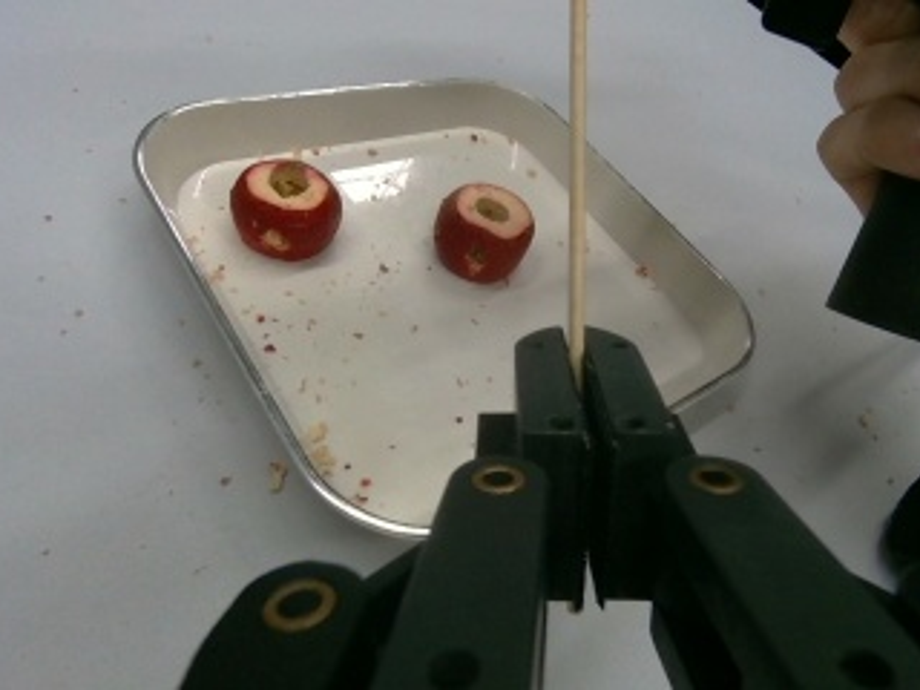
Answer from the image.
the fruit seen at (283,194) width, estimated:
0.028 metres
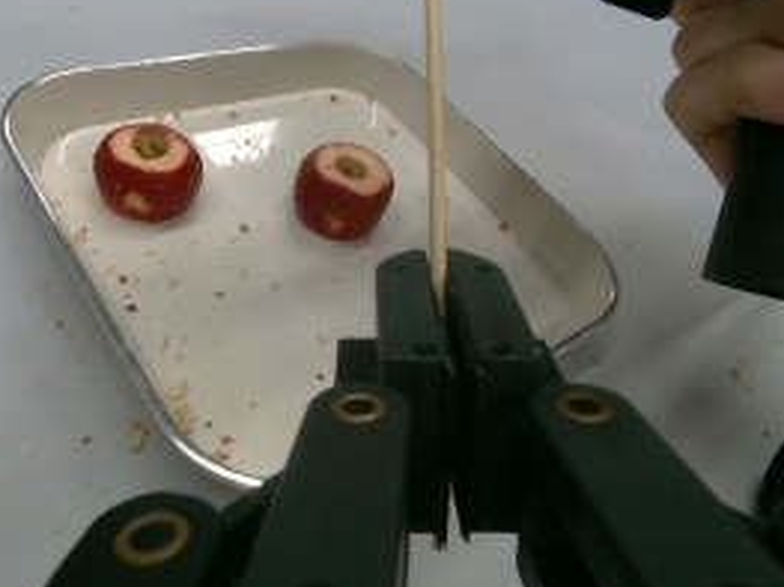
the cored red fruit seen at (150,168) width, estimated:
0.028 metres
